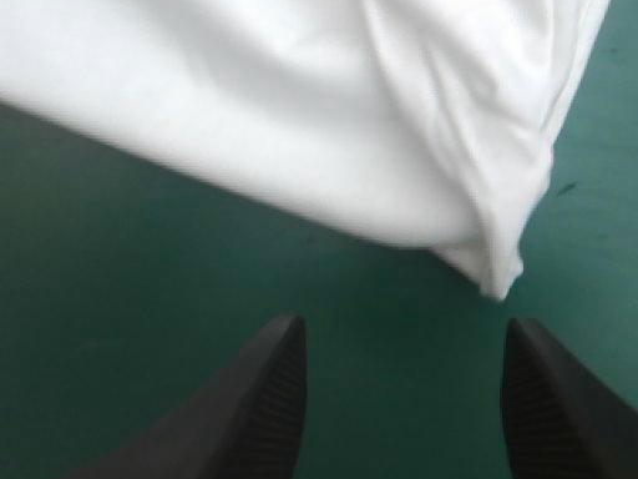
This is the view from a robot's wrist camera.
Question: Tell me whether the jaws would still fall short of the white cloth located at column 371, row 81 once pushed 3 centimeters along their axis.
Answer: yes

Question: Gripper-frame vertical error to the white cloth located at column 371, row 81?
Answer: up by 4.3 centimeters

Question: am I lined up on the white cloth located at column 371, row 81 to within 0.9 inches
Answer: no

